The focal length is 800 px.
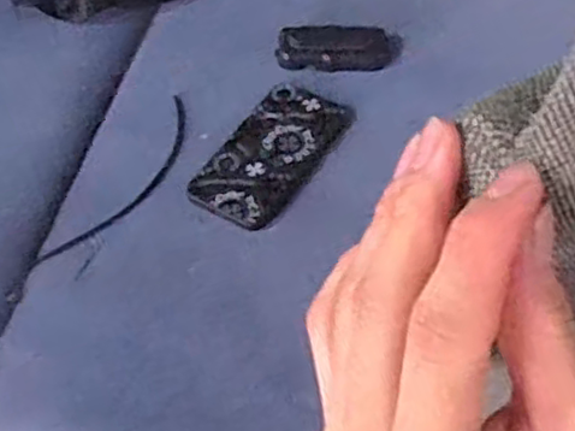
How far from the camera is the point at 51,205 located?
706mm

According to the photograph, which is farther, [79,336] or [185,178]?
[185,178]

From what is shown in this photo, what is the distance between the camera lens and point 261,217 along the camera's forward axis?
2.208 ft

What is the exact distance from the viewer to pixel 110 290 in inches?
26.29

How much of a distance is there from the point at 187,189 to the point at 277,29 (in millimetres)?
221

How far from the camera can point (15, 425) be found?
0.592 meters

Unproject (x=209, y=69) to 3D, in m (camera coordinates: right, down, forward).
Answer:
(-0.078, -0.146, 0.792)

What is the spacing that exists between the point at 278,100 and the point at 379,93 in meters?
0.095

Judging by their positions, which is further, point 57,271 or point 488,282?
point 57,271

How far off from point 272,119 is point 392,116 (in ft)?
0.360

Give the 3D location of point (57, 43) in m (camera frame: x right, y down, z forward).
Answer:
(-0.236, -0.175, 0.804)

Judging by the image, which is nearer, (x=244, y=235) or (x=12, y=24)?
(x=244, y=235)

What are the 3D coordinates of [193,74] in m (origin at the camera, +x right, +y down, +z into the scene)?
(-0.094, -0.140, 0.786)

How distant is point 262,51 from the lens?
2.646 ft

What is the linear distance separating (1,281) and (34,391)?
0.100 metres

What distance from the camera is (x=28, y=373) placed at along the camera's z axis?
619mm

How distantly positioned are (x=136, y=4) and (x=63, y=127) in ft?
0.530

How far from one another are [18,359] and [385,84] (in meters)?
0.402

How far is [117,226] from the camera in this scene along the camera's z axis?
2.285ft

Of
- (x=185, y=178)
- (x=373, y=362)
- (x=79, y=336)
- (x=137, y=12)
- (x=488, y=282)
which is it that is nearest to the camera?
(x=488, y=282)

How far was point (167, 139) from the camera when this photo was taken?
0.742 metres

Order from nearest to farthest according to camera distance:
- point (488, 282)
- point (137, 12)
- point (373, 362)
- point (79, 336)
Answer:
point (488, 282) < point (373, 362) < point (79, 336) < point (137, 12)

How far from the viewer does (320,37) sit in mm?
795
